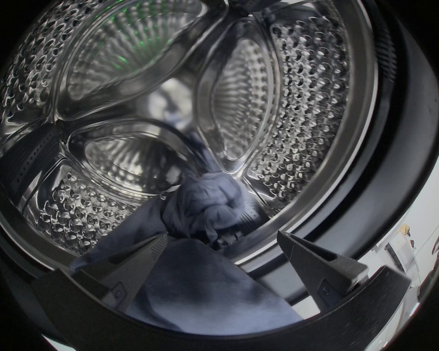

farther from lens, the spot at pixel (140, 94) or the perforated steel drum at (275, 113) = perforated steel drum at (275, 113)
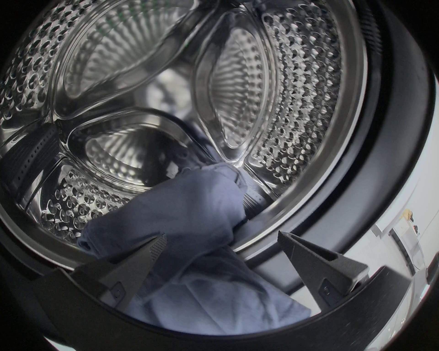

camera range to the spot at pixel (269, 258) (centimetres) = 11
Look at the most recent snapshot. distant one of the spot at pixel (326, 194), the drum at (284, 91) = drum at (284, 91)
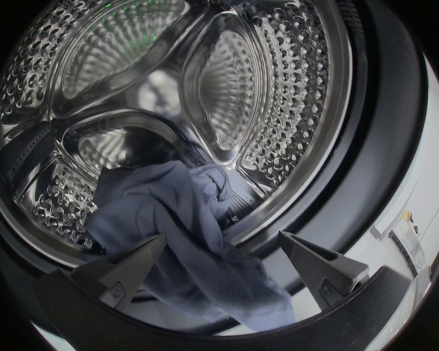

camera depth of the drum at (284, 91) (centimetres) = 20
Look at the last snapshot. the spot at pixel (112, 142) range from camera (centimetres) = 19
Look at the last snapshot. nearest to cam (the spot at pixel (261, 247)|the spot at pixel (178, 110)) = spot at pixel (261, 247)
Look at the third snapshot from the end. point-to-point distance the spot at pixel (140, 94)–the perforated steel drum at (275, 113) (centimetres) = 29
